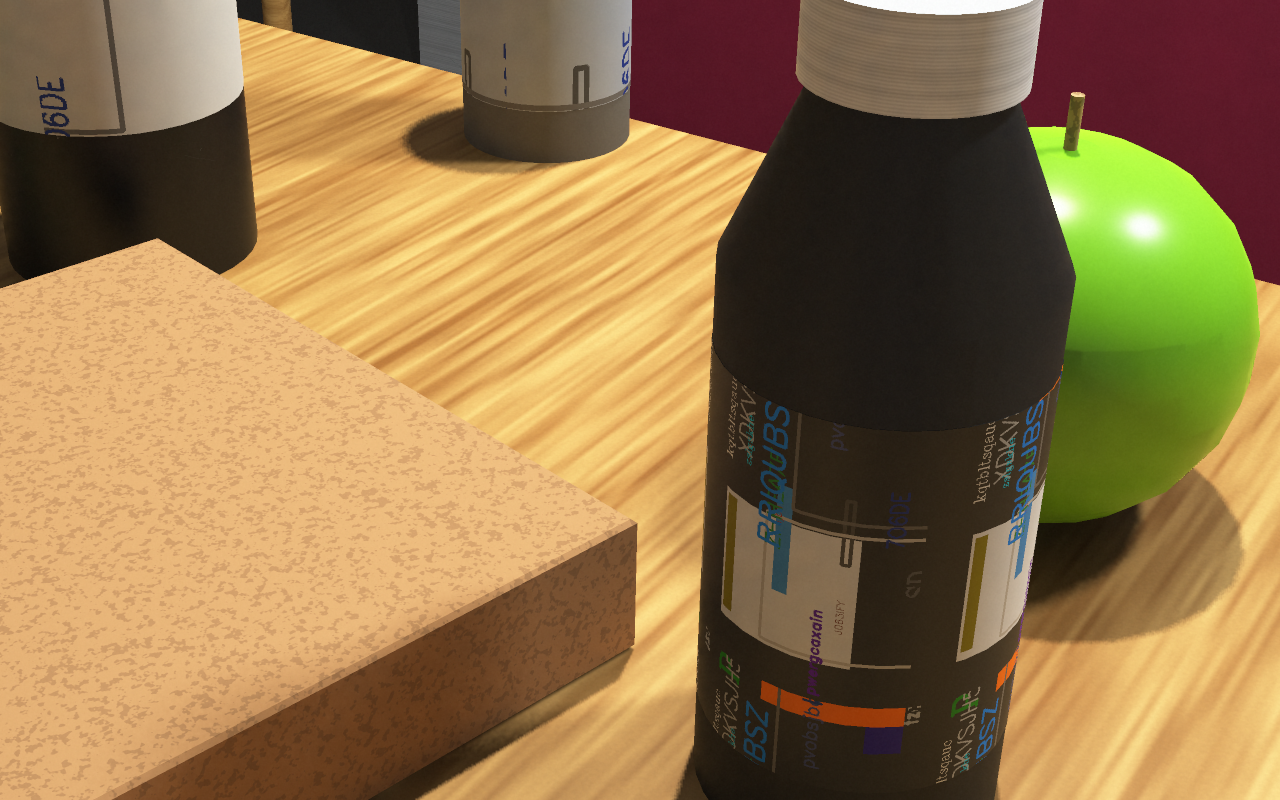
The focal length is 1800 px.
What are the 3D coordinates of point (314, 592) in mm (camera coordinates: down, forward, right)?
(30, 279, -50)

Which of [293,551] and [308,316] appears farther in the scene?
[308,316]

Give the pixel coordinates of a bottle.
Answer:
(880, 414)

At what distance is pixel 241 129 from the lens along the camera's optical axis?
431 mm

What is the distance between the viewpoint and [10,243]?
430 millimetres

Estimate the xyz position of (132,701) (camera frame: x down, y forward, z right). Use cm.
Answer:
(4.3, 25.6, -7.2)

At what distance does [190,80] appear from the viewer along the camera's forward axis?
0.408 meters

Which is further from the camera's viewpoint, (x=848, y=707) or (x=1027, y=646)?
(x=1027, y=646)

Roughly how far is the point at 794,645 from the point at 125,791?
9.2cm

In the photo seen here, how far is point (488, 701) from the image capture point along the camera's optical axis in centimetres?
28.8

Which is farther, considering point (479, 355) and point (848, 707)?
point (479, 355)

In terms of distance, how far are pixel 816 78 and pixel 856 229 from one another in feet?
0.064

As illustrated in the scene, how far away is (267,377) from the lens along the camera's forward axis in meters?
0.337

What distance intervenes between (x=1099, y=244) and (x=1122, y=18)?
20.69 inches

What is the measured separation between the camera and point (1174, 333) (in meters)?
0.307

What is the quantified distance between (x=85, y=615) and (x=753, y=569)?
103 millimetres

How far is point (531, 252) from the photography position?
448 millimetres

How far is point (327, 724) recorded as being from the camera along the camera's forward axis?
264 mm
